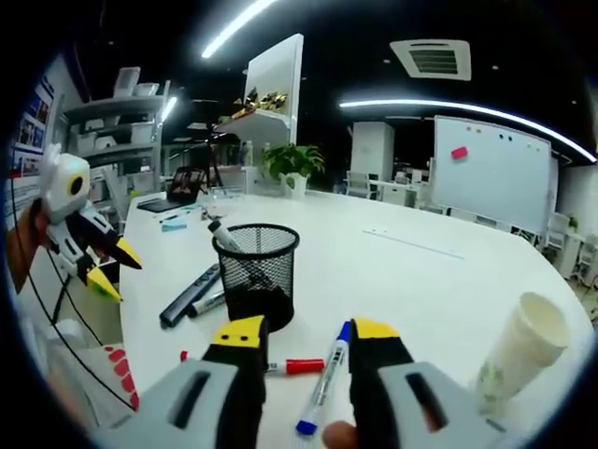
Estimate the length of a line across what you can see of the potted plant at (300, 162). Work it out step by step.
Actual size ≈ 29.6 cm
Opposite edges: (276, 179), (319, 150)
Apparent size = sqrt((319 - 276)^2 + (179 - 150)^2) = 52 px
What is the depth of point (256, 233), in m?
0.234
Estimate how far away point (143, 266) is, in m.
0.270
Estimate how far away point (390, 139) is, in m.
5.241
